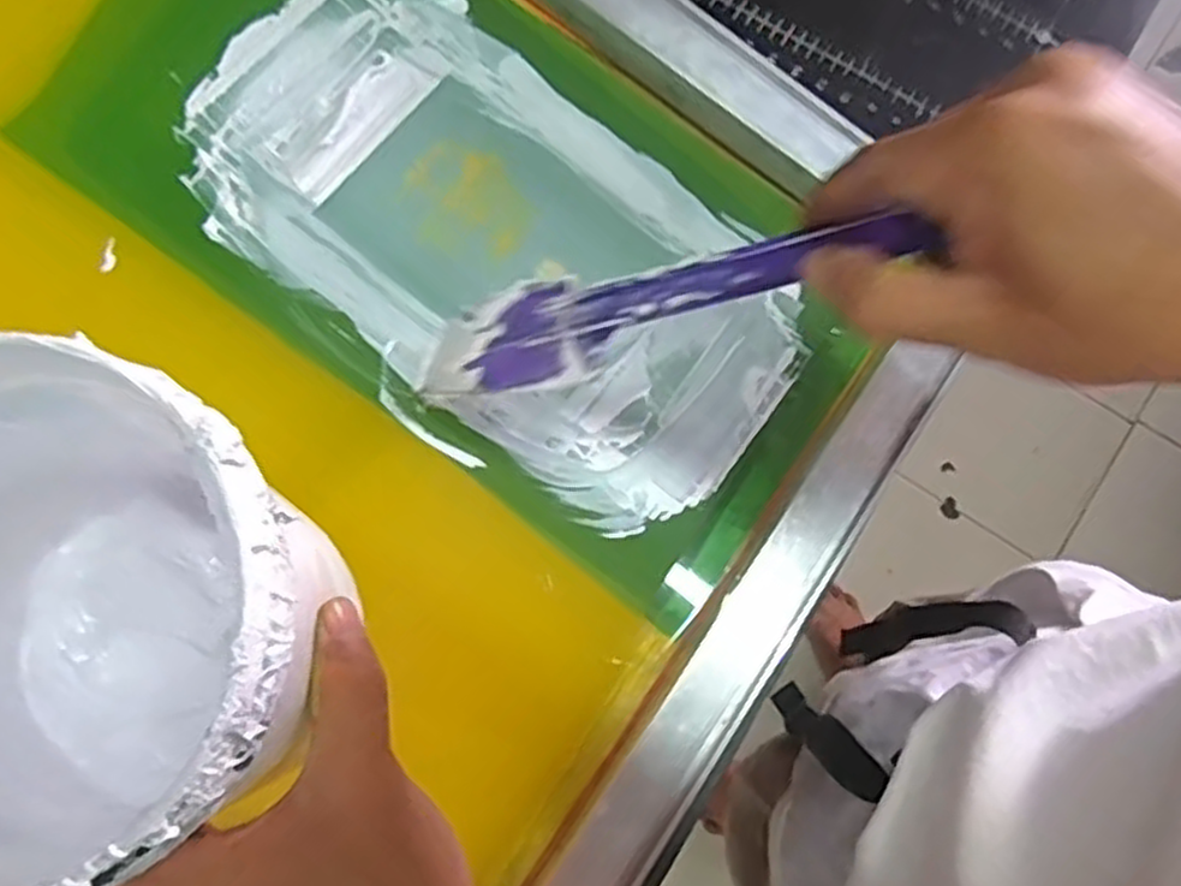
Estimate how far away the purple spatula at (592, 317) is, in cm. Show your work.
Edges: (429, 363), (943, 234)
Physical size ≈ 19.0 cm
Apparent size = √((943 − 429)² + (363 − 234)²) = 530 px
Focal length ≈ 870 px
Depth = focal length × physical size / apparent size = 870 × 19.0 / 530 = 31.2 cm
